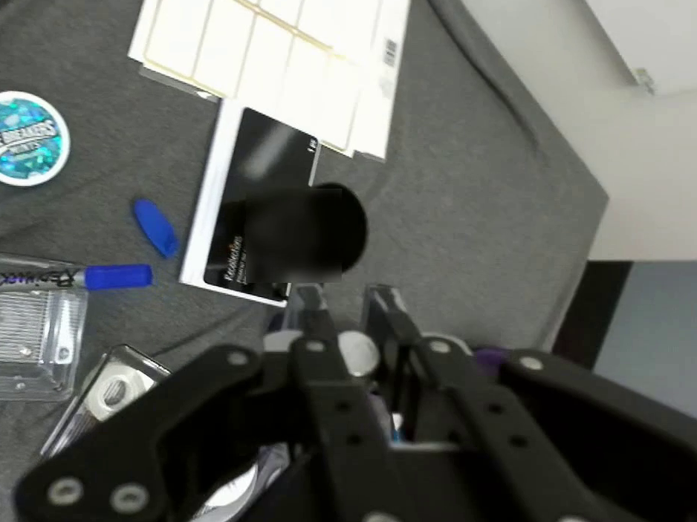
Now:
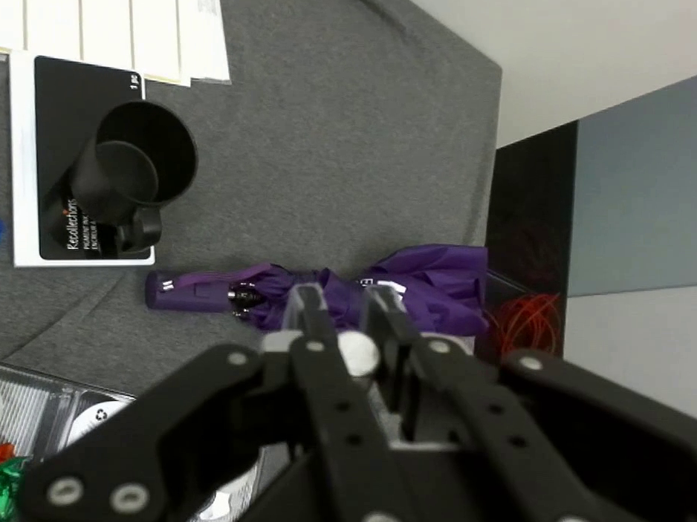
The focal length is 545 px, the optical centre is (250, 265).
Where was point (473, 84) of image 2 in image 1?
[581, 207]
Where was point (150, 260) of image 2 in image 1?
[282, 303]
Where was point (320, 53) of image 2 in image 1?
[462, 150]
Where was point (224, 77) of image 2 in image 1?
[380, 155]
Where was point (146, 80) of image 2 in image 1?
[320, 146]
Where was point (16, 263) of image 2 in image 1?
[181, 279]
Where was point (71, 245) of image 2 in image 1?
[228, 276]
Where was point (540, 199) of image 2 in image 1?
[584, 302]
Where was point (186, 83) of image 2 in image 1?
[349, 154]
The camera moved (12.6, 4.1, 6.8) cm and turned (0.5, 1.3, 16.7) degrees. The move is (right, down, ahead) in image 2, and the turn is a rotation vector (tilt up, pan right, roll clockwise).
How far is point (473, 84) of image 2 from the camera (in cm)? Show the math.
Same point in image 1: (581, 207)
Lens distortion: small
Without the rotation = (581, 207) rotated by (-0.5, -1.3, -16.7) degrees = (535, 123)
Disparity in x = 535 - 473 = 62 px
Pixels from centre = 535 - 250 = 285 px
Depth = (focal length * move right - pixels from centre * move ahead) / disparity = (545 * 12.6 - 285 * 6.8) / 62 = (6867 - 1938) / 62 = 4929 / 62 = 79.5 cm
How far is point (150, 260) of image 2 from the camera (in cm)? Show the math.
Same point in image 1: (282, 303)
Lens distortion: small
Without the rotation = (282, 303) rotated by (-0.5, -1.3, -16.7) degrees = (280, 299)
Disparity in x = 280 - 150 = 130 px
Pixels from centre = 280 - 250 = 30 px
Depth = (focal length * move right - pixels from centre * move ahead) / disparity = (545 * 12.6 - 30 * 6.8) / 130 = (6867 - 204) / 130 = 6663 / 130 = 51.3 cm
